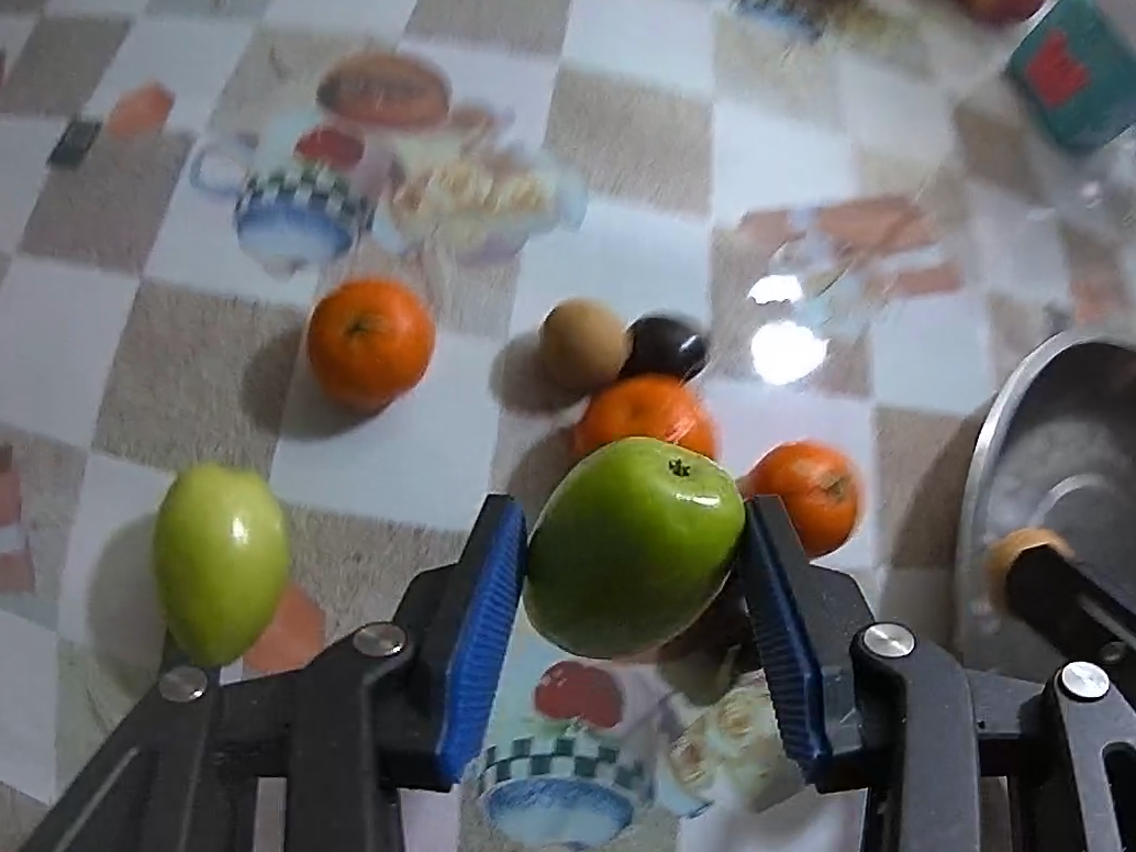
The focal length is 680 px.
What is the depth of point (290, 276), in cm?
20.3
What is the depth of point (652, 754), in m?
0.17
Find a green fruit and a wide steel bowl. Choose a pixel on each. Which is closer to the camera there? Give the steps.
Green fruit: pixel (639, 531), depth ≈ 10.1 cm
Wide steel bowl: pixel (1096, 446), depth ≈ 26.2 cm
Depths: 10.1 < 26.2
Answer: green fruit
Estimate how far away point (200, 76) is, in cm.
22.0
